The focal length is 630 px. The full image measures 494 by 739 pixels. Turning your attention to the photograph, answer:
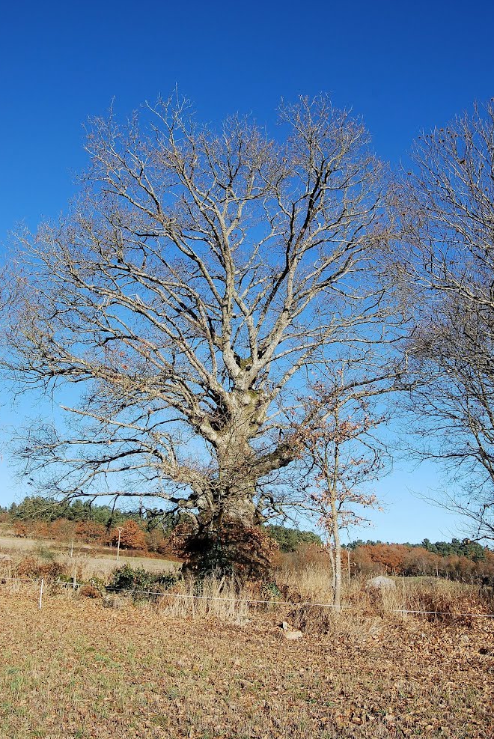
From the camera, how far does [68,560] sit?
19364mm

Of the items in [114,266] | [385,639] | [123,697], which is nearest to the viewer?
[123,697]

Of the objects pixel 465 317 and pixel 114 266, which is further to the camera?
pixel 114 266

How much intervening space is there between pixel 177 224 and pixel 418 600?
11.3m

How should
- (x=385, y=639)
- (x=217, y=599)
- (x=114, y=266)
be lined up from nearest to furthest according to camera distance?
(x=385, y=639)
(x=217, y=599)
(x=114, y=266)

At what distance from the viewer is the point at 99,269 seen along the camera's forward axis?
16462 mm

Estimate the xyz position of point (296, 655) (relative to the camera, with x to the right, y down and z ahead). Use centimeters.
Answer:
(80, 466, 1023)

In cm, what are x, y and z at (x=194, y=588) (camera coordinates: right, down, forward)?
(-123, 518, 1488)

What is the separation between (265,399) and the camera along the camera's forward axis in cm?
1731

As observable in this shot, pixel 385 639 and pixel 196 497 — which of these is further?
pixel 196 497

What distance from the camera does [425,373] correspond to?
15943 mm

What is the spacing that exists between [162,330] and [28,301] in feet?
11.2

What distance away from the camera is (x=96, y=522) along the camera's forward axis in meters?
30.1

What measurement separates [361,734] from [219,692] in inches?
81.5

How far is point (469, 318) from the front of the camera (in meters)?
13.0

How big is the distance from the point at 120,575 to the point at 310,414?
6.88 meters

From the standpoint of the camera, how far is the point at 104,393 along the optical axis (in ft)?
49.4

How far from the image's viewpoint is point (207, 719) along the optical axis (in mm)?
6922

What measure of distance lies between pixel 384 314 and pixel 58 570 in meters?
12.0

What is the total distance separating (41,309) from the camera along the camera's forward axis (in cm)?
1564

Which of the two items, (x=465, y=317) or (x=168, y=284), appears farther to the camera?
(x=168, y=284)

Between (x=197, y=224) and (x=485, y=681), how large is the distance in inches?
520

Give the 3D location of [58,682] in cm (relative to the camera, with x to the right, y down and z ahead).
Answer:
(-243, 403, 807)
